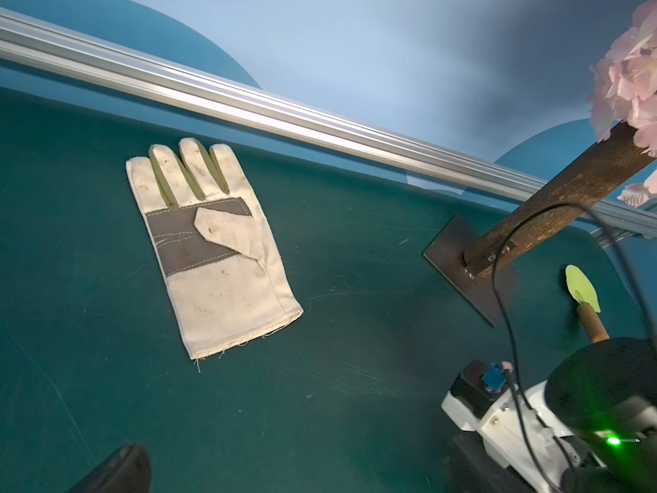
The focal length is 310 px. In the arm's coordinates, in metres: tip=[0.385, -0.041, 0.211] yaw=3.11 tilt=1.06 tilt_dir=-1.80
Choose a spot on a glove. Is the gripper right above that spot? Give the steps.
Glove: pixel (232, 298)
Going straight down, the gripper lands at: (219, 462)
Offset right in the image ~ -0.005 m (as if seen from straight overhead; perspective puts the point's pixel right of the landing spot)
Offset up in the image ~ 0.135 m
Image right, in the arm's axes = (cos(yaw), sin(yaw)) = (cos(3.11), sin(3.11)) = (-1.000, 0.032)
Image up, in the arm's axes = (-sin(yaw), cos(yaw)) = (-0.032, -1.000)
Move = offset right * image right + offset up * image up = -0.005 * (-1.000, 0.032) + 0.135 * (-0.032, -1.000) = (0.001, -0.135) m
New position = tip + move = (0.385, -0.041) + (0.001, -0.135) = (0.386, -0.176) m
Distance to move = sqrt(0.001**2 + (-0.135)**2) = 0.135 m
Lined up (within 0.02 m)? 0.135 >= 0.02, so no
